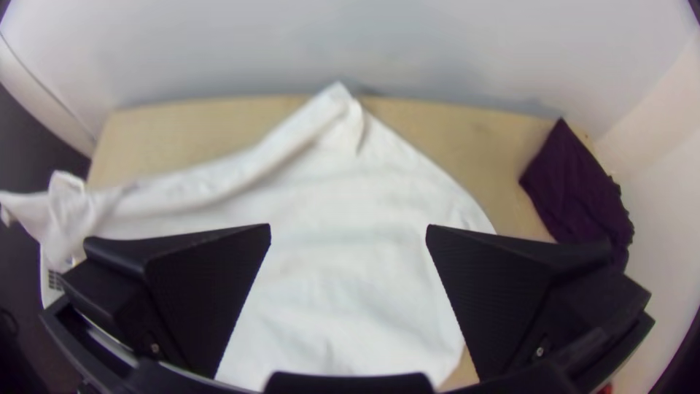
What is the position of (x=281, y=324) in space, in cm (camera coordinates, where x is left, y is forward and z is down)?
(9.0, 26.9, 20.3)

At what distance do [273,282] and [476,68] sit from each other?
1.512ft

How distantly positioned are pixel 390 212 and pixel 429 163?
9.2 cm

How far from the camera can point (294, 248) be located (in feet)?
1.018

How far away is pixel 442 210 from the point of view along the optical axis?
32.1 centimetres

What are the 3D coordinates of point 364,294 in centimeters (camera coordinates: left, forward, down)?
(-1.8, 28.6, 15.9)

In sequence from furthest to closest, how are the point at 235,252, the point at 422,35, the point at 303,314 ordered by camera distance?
the point at 422,35
the point at 303,314
the point at 235,252

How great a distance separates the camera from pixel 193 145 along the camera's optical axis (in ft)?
1.244

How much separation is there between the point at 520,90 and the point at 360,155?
357mm

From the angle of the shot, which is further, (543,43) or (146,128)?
(146,128)

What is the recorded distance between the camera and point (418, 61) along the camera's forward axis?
1.234 feet

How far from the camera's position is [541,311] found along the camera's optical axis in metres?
0.038

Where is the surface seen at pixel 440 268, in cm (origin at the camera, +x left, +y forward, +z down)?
(-3.7, 9.3, 4.2)

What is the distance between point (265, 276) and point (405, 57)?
0.387 m

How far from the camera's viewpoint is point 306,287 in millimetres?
289

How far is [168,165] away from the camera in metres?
0.368

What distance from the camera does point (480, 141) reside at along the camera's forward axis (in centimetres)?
35.6

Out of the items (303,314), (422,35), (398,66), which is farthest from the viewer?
(398,66)

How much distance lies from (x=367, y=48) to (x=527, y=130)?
31.2cm

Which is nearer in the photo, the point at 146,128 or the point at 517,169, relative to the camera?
the point at 517,169

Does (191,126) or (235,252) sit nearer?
(235,252)

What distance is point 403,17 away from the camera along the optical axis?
0.995 ft

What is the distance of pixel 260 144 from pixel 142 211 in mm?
261
